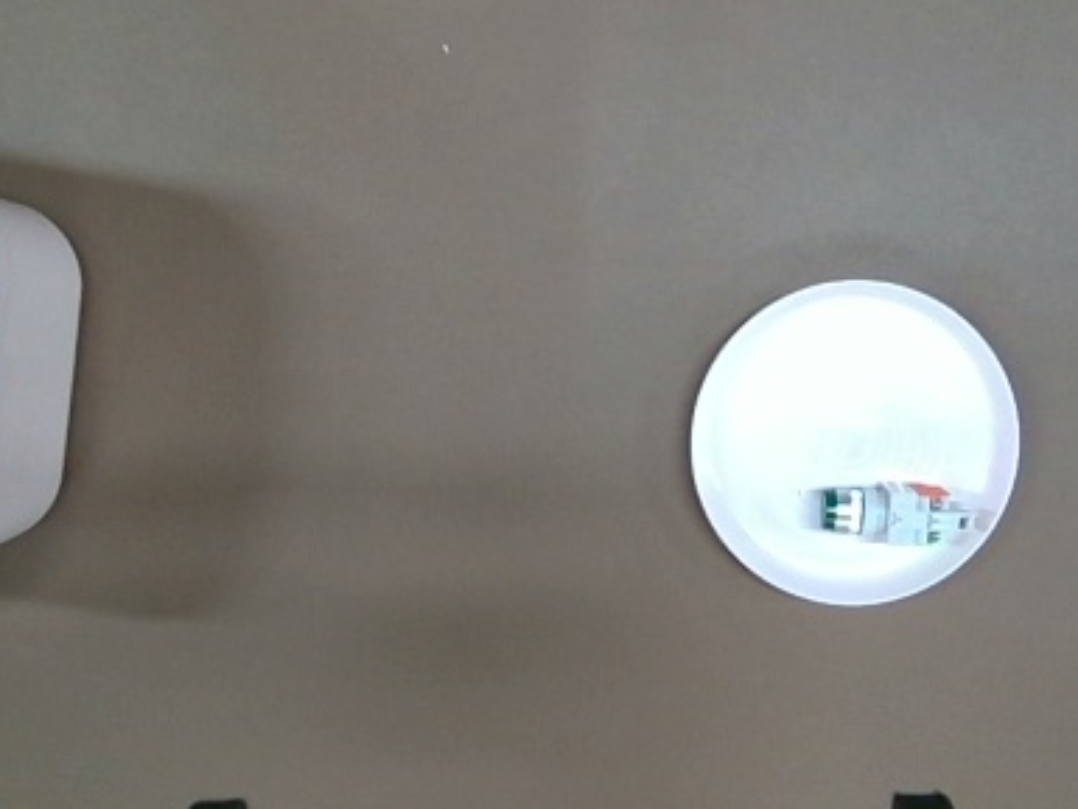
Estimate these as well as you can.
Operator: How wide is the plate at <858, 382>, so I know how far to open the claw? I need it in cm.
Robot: 18.4
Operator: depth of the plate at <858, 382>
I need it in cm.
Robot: 61.7
